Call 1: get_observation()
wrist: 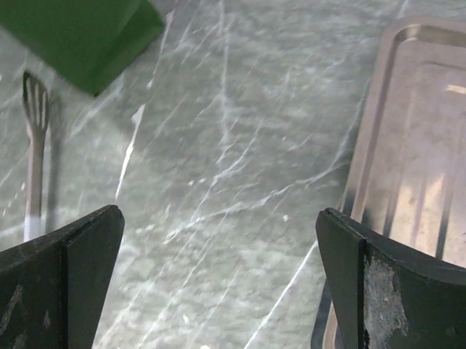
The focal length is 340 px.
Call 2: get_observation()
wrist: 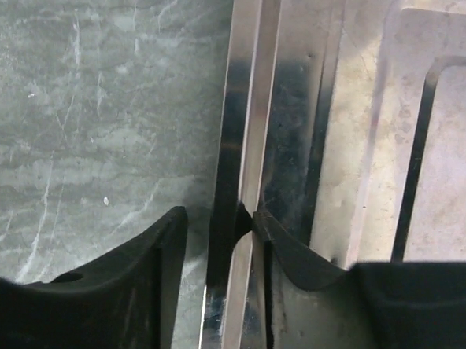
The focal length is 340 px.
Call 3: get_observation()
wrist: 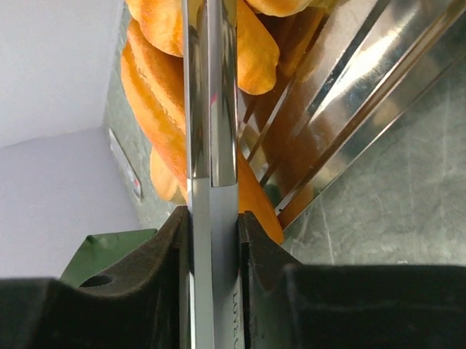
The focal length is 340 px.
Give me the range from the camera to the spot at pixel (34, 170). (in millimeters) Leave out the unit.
825

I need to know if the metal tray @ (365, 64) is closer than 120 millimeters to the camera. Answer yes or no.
no

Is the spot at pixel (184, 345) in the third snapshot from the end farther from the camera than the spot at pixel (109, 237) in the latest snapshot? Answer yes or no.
no

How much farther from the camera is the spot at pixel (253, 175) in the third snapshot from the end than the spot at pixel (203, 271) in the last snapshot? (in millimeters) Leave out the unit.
200

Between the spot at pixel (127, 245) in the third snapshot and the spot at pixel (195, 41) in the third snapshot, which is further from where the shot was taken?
spot at pixel (127, 245) in the third snapshot

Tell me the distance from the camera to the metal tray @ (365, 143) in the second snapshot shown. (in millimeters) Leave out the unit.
148

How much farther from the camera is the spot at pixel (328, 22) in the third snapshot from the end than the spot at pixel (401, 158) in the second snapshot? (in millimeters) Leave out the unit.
203

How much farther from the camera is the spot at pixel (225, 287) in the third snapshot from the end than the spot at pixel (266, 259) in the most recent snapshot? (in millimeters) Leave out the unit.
209

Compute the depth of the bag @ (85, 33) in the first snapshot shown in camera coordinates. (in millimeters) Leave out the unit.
295

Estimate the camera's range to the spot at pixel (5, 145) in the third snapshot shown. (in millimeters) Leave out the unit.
782

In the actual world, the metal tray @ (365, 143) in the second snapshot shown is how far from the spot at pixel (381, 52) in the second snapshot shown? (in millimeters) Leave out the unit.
38

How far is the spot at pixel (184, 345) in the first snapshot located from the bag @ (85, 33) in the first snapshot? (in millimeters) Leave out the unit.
282

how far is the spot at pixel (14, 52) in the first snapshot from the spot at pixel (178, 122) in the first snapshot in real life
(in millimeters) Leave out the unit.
218

